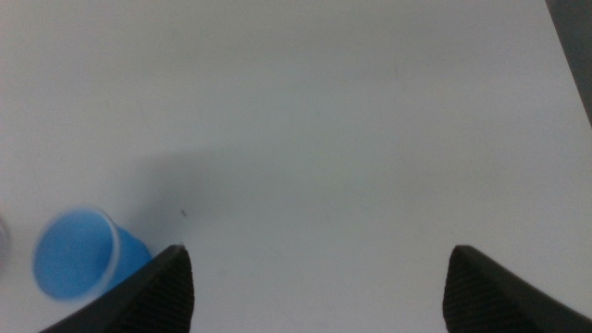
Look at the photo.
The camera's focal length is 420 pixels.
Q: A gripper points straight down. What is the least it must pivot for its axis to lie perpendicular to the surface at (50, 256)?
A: 78°
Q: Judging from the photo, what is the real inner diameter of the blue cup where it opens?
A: 65 millimetres
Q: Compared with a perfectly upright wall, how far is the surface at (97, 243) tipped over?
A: 7°
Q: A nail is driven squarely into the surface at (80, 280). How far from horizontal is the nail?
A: 7°
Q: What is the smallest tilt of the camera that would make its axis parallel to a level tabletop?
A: 65°
